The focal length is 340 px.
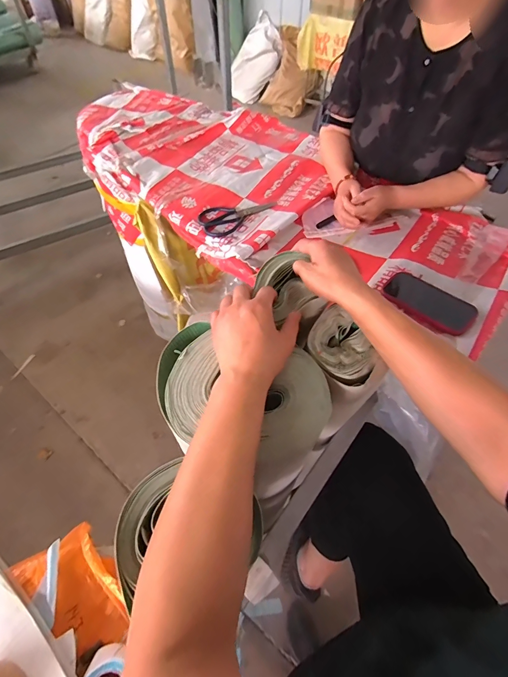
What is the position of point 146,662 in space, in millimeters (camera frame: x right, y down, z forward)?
(-66, 200, 209)

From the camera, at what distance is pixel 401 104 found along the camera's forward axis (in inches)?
30.83

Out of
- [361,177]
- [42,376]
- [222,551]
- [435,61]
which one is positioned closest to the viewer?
[222,551]

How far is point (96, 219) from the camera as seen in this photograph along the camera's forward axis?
2281mm

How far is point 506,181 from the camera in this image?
0.778 metres

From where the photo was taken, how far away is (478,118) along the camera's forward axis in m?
0.706

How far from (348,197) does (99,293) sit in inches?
64.34

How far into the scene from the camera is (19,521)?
52.69 inches

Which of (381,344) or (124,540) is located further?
(381,344)

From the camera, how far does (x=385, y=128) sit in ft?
2.648

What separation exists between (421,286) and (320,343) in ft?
1.221

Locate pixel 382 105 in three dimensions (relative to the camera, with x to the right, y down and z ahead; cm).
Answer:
(30.1, -54.7, 79.6)

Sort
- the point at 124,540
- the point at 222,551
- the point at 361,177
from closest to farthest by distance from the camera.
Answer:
the point at 222,551
the point at 124,540
the point at 361,177

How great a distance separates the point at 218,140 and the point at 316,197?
15.28 inches

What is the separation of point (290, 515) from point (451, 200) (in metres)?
0.795

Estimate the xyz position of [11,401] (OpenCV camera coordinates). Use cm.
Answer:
(-115.0, 30.0, 160.6)

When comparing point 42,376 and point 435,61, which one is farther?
point 42,376

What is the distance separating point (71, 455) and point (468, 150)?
5.658 ft

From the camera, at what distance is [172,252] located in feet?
3.152

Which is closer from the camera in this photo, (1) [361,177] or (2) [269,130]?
(1) [361,177]

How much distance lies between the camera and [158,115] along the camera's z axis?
104.3 centimetres

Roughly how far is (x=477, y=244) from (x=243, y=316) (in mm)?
650

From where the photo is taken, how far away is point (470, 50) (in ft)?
2.223
